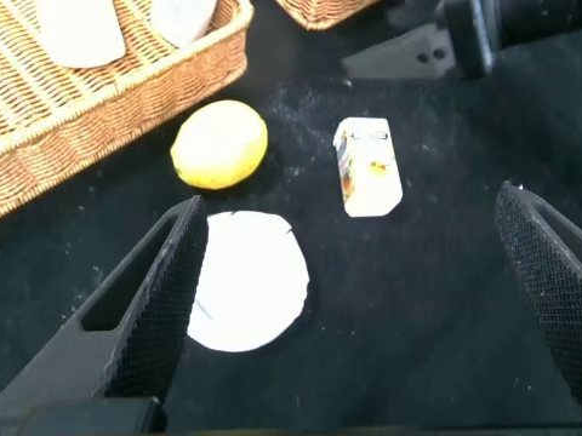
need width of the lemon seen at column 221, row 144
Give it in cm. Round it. approximately 8 cm
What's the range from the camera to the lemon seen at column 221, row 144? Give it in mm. approximately 300 mm
